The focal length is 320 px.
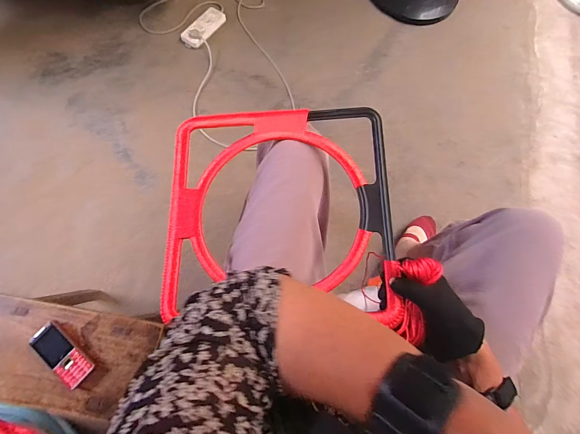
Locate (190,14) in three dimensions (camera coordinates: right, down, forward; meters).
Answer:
(-0.412, -0.837, 1.315)

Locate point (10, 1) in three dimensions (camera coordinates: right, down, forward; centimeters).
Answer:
(-118.2, -91.5, 134.6)

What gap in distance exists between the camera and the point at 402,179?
120.4 cm

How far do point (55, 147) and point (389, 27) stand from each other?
1.376 meters

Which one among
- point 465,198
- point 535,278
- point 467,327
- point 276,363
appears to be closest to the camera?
point 276,363

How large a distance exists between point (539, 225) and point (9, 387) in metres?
0.948

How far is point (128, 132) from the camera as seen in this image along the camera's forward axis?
1145 millimetres

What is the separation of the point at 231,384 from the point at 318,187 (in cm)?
36.8

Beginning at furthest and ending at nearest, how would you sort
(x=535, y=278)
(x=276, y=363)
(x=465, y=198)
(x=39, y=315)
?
(x=465, y=198) > (x=39, y=315) > (x=535, y=278) > (x=276, y=363)

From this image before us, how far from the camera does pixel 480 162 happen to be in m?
1.079

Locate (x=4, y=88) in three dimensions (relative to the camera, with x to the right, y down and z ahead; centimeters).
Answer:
(-110.7, -49.7, 123.1)

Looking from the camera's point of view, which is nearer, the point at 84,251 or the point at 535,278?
the point at 535,278

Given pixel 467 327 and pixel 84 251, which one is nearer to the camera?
pixel 467 327

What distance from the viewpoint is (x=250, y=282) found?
0.827 feet

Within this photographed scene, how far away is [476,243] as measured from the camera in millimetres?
497

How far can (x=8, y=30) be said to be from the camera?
1.343 m

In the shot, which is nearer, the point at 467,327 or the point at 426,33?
the point at 467,327

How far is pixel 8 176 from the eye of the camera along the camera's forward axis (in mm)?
1162

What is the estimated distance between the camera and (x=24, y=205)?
114.0cm

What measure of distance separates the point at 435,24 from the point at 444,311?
4.324ft

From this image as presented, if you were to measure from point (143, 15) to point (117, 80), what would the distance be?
1.034ft

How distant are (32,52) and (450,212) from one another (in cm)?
172.7

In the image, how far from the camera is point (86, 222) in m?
1.056
